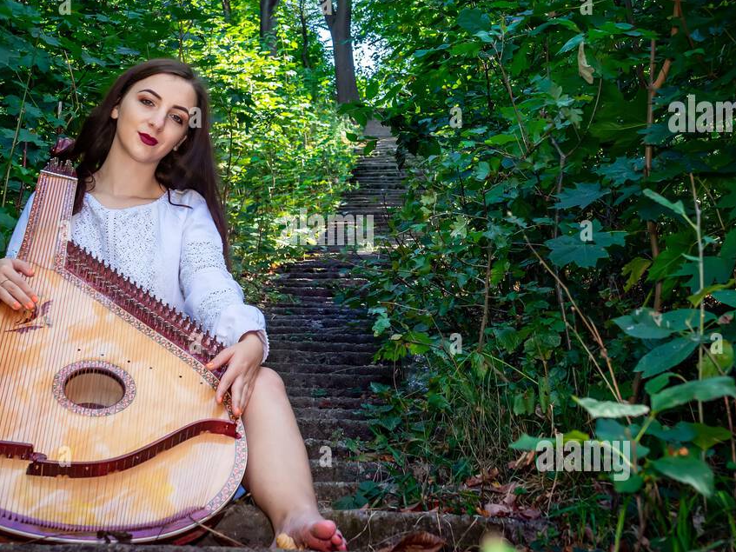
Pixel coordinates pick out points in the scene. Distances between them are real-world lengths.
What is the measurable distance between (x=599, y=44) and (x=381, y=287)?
7.61ft

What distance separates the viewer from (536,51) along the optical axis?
10.4 ft

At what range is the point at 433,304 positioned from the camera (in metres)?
3.74

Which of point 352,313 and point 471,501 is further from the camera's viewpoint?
point 352,313

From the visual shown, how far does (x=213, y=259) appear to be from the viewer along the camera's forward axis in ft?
8.64

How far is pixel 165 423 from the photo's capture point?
181 cm

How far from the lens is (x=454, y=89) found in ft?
14.1

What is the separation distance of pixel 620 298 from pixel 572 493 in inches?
37.6

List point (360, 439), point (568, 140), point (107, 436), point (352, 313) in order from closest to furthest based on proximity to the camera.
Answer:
point (107, 436) → point (568, 140) → point (360, 439) → point (352, 313)

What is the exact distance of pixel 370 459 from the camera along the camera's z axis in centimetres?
304

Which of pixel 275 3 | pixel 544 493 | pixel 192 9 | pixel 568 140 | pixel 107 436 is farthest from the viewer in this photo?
pixel 275 3

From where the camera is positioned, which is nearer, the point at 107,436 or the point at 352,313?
the point at 107,436

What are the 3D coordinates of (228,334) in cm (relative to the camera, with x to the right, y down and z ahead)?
(-42, 18, 223)

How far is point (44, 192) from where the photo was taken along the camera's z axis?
2344mm

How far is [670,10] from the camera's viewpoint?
2236mm

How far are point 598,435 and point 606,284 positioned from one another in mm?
1927

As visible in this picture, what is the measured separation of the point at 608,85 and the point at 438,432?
1490mm

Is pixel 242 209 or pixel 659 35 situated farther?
pixel 242 209

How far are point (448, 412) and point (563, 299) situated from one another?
2.09ft

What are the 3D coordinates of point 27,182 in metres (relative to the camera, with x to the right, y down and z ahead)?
(-1.42, -0.39, 3.03)

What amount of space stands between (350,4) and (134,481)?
18.0 metres

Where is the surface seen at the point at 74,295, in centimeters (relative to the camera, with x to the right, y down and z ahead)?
(-85, 5, 210)

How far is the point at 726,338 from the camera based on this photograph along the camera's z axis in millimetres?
1695
